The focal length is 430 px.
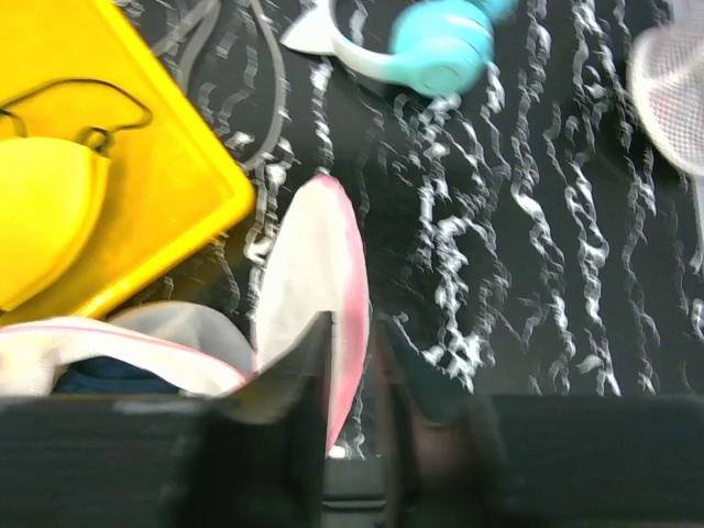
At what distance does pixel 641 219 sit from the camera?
0.423m

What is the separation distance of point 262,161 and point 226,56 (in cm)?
11.6

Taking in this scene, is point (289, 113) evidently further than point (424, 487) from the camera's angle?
Yes

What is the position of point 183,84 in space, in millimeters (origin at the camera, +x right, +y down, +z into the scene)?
(-167, -178, 412)

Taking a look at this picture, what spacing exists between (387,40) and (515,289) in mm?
281

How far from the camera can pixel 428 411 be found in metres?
0.073

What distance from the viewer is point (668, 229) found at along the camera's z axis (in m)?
0.423

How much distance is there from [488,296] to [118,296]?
31.1 centimetres

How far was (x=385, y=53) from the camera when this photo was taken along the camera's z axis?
43.5cm

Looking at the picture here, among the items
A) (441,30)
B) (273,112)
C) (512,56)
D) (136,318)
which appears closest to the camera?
(136,318)

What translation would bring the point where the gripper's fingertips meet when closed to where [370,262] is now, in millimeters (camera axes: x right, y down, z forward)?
(14, -25, 248)

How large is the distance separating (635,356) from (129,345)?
16.81 inches

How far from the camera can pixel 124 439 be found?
34 mm

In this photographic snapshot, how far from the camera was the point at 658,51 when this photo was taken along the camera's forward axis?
401 mm

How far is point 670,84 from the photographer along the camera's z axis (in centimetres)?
38.4

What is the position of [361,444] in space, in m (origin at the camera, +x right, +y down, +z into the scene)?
(0.004, 0.152, 0.370)

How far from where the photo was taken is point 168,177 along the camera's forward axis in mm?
393

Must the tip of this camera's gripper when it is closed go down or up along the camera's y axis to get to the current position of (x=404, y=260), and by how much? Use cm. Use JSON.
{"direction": "up", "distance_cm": 2.7}

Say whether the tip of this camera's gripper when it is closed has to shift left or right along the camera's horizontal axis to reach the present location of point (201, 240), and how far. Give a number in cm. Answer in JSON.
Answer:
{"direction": "left", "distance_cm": 11.6}

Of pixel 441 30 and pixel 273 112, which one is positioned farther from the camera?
pixel 273 112

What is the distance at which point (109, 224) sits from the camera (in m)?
0.382

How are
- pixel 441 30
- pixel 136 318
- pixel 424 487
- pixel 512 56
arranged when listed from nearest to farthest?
pixel 424 487
pixel 136 318
pixel 441 30
pixel 512 56

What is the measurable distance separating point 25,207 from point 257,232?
0.182 meters

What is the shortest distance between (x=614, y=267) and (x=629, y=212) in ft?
0.197

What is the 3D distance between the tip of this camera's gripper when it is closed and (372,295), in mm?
243

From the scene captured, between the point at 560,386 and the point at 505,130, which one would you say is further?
the point at 505,130

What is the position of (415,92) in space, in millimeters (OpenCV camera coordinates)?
(59, -176, 429)
